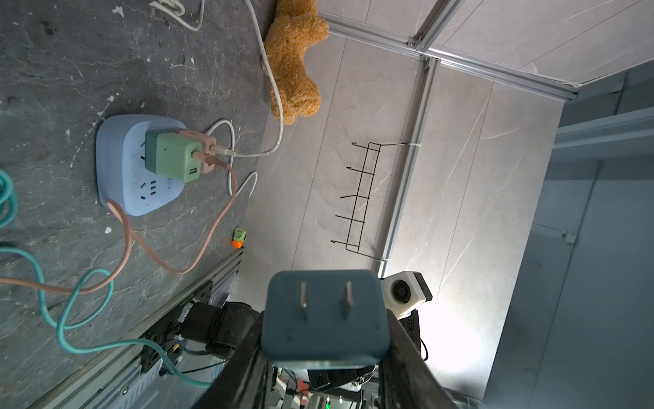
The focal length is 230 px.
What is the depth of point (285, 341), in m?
0.07
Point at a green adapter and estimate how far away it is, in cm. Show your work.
Position in the image: (171, 162)
Edges: (166, 176), (178, 133)
Size in pixels = sqrt((178 - 166)^2 + (176 - 133)^2) = 45 px
Actual size: about 4.4 cm
Distance from the camera = focal length * actual size / size in pixels = 230 * 4.4 / 45 = 22.5 cm
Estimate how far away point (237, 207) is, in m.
0.63
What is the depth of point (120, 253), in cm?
27.1
